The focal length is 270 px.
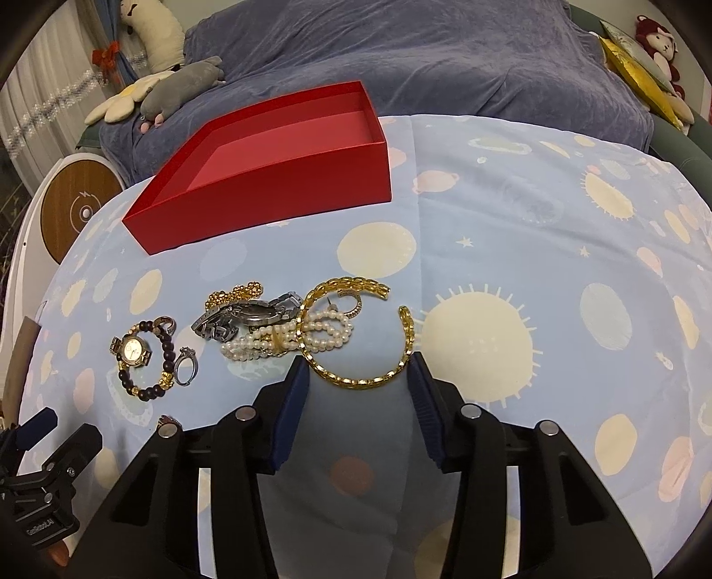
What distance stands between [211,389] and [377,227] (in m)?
0.146

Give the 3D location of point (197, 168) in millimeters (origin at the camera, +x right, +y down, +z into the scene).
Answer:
(-216, -164, 300)

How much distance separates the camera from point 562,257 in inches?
5.70

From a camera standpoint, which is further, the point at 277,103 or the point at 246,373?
the point at 277,103

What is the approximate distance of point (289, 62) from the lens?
2.646 feet

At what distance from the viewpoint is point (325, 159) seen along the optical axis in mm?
165

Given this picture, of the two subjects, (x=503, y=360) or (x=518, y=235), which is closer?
(x=503, y=360)

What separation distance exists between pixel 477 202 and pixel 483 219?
0.018 m

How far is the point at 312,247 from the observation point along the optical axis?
0.597 feet

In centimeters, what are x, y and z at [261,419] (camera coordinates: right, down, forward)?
(-3.0, 4.1, 7.6)

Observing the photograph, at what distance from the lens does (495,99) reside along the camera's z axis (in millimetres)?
563

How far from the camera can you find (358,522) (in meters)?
0.085

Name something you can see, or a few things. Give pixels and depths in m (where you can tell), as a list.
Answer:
- pearl bracelet [289, 338]
- silver watch [249, 311]: 0.146 m
- gold cuff bracelet [356, 381]
- empty red box [266, 187]: 0.179 m
- gold watch [133, 351]: 0.143 m
- blue-covered sofa [445, 67]: 0.549 m

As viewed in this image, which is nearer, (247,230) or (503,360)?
(503,360)

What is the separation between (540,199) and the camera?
175 mm

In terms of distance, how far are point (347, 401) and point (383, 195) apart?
0.467 feet

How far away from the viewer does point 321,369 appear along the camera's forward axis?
0.417 ft

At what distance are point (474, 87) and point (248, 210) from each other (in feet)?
2.420
